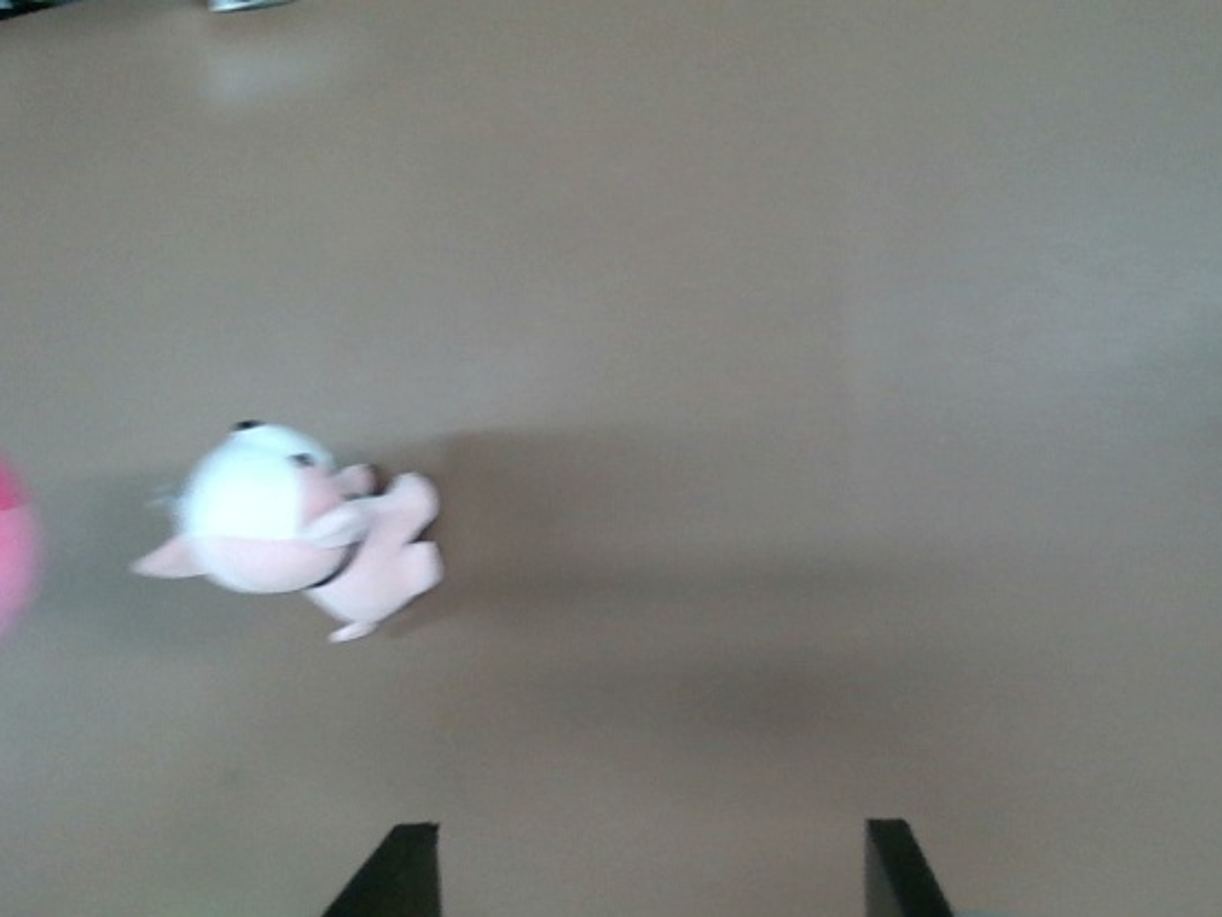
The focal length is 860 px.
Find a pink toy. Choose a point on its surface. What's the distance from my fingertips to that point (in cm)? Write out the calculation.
Where the fingertips would meet: at (651, 845), depth ≈ 16.4 cm
Pink toy: at (272, 520), depth ≈ 54.0 cm
Ahead = object depth - fingertip depth = 54.0 - 16.4 = 37.6 cm
Right of the fingertips ≈ -26.5 cm
Down from the fingertips ≈ -6.8 cm
Distance = sqrt(ahead^2 + right^2 + down^2) = sqrt(37.6^2 + (-26.5)^2 + (-6.8)^2) = 46.5 cm
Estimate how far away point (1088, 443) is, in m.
0.539
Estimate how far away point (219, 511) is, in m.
0.532
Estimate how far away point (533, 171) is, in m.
0.623
